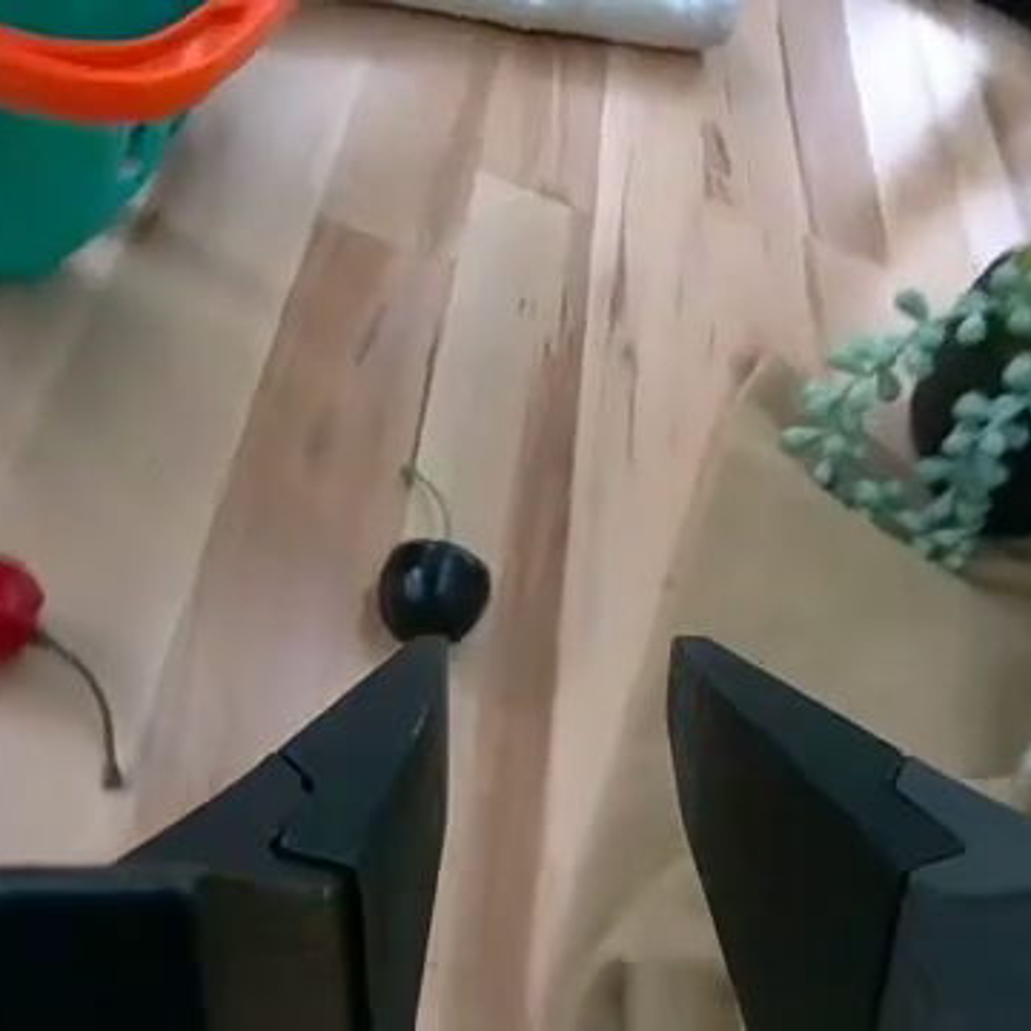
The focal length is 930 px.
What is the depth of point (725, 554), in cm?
26.3
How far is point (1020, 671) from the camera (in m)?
0.275
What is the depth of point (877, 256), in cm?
37.9
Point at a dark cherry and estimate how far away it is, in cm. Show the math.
Pixel: (436, 577)
Edge pixels: (390, 550), (488, 572)
Size in pixels = √((488 − 390)² + (572 − 550)²) = 100 px
Real size ≈ 2.3 cm
Distance = focal length × real size ÷ size in pixels = 930 × 2.3 ÷ 100 = 21.4 cm
